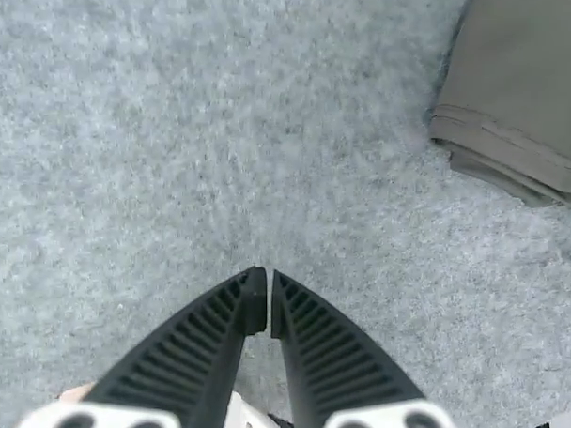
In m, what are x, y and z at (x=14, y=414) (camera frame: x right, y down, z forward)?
(-0.161, 0.119, 0.254)

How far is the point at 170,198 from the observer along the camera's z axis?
0.800ft

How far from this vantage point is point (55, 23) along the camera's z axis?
0.227 metres

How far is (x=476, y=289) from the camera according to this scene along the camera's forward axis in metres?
0.264

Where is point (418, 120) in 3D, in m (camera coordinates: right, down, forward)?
(0.078, -0.055, 0.248)

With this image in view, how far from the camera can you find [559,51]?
0.228m

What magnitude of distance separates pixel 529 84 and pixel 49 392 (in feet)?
1.063

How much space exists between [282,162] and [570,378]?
0.778ft

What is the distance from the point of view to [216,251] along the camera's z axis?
0.248m

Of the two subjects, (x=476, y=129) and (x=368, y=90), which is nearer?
(x=476, y=129)

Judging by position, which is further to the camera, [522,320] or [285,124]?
[522,320]

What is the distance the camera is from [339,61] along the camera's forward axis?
240mm

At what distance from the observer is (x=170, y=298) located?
9.79 inches

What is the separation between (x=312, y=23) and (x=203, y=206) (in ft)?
0.393

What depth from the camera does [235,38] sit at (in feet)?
0.766

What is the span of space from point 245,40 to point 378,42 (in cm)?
7.5
